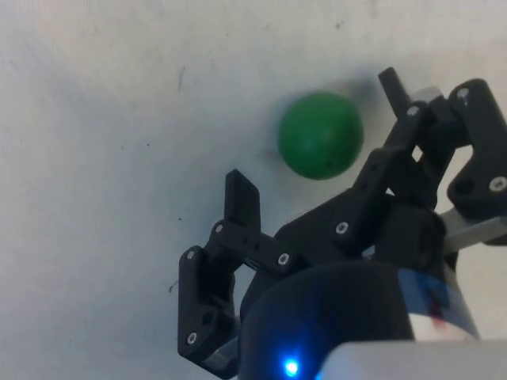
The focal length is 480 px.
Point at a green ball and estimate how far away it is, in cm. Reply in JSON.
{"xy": [321, 128], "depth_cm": 22.8}
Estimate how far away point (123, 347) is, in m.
0.416
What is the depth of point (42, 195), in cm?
30.0
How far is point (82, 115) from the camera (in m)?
0.261
